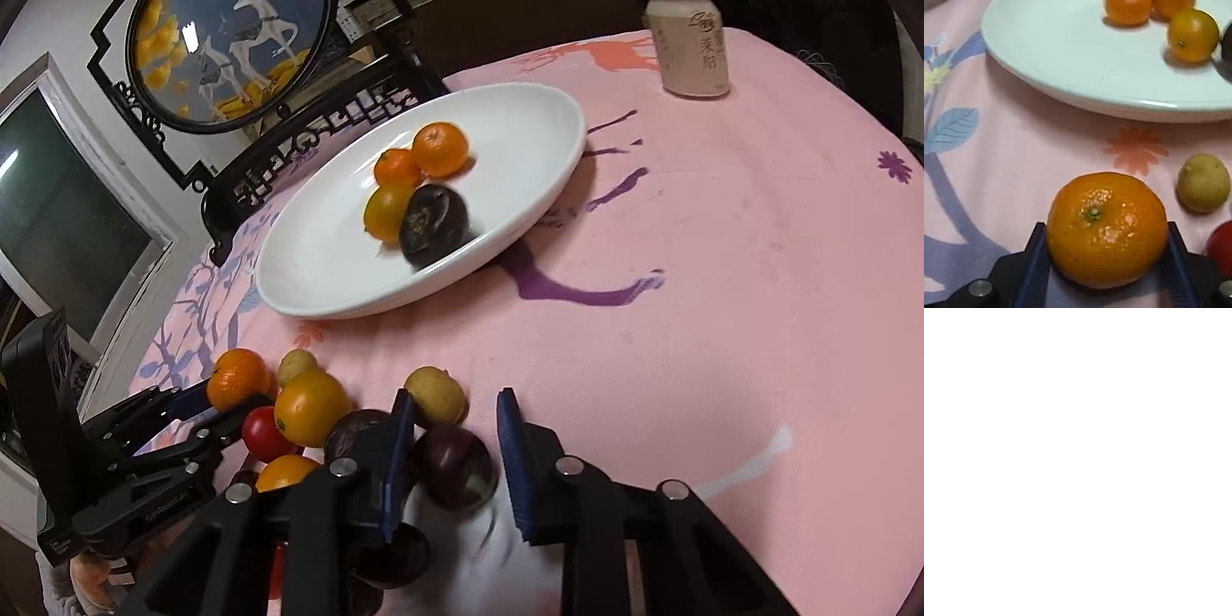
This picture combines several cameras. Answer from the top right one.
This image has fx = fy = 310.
Input: What's the range from the camera to the matte tan little round fruit at (x=1203, y=182) in cm?
Output: 13 centimeters
Input: need width of the large pebbly-skinned orange mandarin at (x=1106, y=228)
(Unit: cm)
Output: 4 centimeters
Input: Depth estimate for the white oval glazed plate at (x=1053, y=40), please. (Unit: cm)
Output: 23 centimeters
Input: So how far away from us is the pink cloth-covered tabletop at (x=1002, y=158) in this picture in cm?
Output: 16 centimeters
Input: How far is the large pebbly-skinned orange mandarin at (x=1106, y=228) from me, looking through this camera in cm?
Output: 10 centimeters
